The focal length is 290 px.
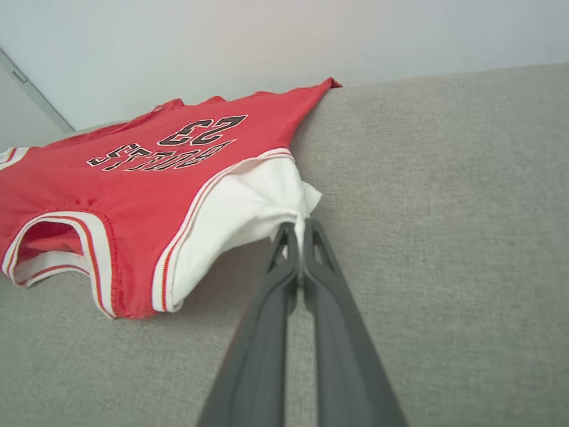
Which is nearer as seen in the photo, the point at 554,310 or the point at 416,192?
the point at 554,310

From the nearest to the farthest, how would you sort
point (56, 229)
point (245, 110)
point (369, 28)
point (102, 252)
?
point (102, 252)
point (56, 229)
point (245, 110)
point (369, 28)

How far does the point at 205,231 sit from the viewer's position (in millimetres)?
164

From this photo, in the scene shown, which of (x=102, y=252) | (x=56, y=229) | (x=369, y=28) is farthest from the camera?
(x=369, y=28)

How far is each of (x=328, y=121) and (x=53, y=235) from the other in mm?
286

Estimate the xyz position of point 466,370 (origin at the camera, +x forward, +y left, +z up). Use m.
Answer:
(0.136, -0.089, -0.077)

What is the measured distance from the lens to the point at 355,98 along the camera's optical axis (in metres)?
0.346

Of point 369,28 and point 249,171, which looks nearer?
point 249,171

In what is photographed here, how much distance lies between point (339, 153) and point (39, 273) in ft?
0.978

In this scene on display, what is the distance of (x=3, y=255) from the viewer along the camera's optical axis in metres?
0.259

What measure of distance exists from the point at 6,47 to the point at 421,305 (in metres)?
1.128

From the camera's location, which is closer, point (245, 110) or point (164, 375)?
point (164, 375)

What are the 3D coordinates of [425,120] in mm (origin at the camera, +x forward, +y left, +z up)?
(268, -134, 90)

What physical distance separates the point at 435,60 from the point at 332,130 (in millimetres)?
334

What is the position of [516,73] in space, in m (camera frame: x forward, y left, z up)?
(0.294, -0.253, 0.153)

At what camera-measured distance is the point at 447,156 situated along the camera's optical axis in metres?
0.227

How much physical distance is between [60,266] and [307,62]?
0.508 metres

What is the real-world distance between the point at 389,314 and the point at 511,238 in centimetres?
9.0

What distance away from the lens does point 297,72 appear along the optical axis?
571mm

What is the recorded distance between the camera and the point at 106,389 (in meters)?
0.187

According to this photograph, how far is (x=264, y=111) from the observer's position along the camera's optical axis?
0.376m

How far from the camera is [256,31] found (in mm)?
537

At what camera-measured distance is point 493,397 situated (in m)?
0.127
